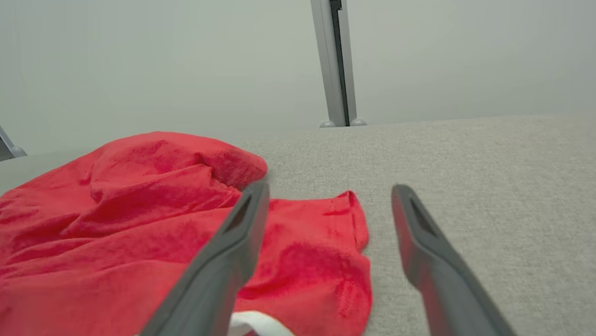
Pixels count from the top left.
Question: the point at (311, 262) further than 0.42 meters from cam
Answer: No

Question: the point at (67, 130) further than 0.6 meters from cam
Answer: Yes

Question: the point at (317, 24) further than 1.5 meters from cam
Answer: No

Question: the point at (324, 41) further than 1.3 meters from cam
Answer: No

Question: the point at (335, 135) further than 0.3 meters from cam
Answer: Yes

Question: the point at (105, 105) further than 1.3 meters from cam
Answer: No

Question: I need the actual distance from the point at (516, 235) to the point at (335, 135), not the on-screen one.
Answer: 0.234 meters

Question: Estimate how far from the lens the point at (516, 235) is.
Answer: 0.194 meters

